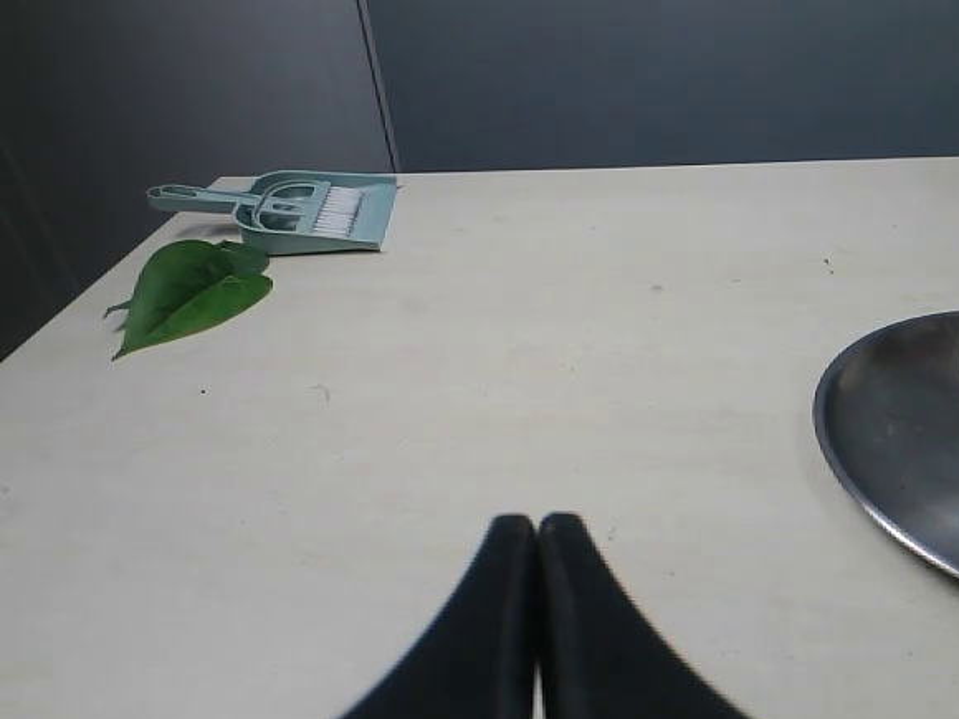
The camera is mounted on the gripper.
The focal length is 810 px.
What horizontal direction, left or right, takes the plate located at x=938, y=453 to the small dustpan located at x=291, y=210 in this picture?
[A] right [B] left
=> B
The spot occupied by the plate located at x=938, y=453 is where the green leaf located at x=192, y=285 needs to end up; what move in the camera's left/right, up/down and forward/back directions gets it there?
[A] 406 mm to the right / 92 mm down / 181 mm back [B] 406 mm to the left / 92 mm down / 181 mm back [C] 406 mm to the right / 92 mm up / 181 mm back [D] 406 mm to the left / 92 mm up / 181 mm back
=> A
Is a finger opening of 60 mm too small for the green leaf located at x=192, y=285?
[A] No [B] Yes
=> B
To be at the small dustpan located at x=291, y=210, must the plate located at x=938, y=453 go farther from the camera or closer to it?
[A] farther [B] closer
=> A
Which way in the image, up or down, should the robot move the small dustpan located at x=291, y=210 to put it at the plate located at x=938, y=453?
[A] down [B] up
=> A
